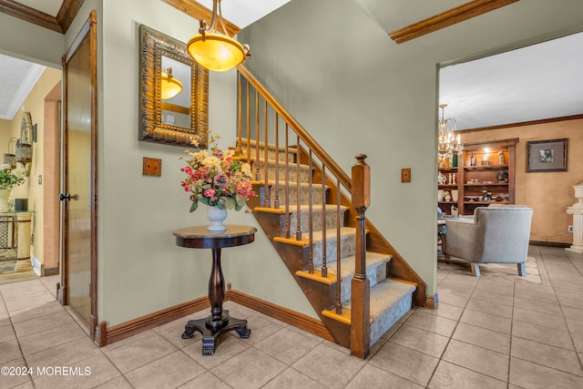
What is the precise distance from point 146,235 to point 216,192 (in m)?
0.69

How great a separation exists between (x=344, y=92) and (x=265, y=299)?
2.19 m

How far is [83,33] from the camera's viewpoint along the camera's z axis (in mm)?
2002

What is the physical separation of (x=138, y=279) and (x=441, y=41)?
301 centimetres

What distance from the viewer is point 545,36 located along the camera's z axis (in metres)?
1.93

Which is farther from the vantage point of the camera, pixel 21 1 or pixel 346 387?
pixel 21 1

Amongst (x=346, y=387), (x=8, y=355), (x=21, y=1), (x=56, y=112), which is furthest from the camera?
(x=56, y=112)

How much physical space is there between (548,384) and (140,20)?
132 inches

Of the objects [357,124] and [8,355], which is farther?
[357,124]

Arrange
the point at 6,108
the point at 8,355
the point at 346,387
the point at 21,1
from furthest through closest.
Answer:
the point at 6,108 → the point at 21,1 → the point at 8,355 → the point at 346,387

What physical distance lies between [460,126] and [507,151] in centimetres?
117

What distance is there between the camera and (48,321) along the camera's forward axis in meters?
2.16

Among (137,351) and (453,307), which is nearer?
(137,351)

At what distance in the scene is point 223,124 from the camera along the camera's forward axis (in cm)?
255

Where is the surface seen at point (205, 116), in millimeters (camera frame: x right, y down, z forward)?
(-725, -660, 2352)

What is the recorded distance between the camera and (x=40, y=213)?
11.5ft

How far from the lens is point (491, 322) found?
2.17 m

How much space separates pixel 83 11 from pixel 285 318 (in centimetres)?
277

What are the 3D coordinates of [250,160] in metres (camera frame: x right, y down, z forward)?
(-0.36, -0.30, 2.45)

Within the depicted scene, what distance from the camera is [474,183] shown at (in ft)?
21.0

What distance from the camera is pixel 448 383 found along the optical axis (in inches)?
57.3

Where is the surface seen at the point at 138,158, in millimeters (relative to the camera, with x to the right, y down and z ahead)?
(-1097, -262, 2006)

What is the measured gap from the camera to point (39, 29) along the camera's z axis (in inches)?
91.5
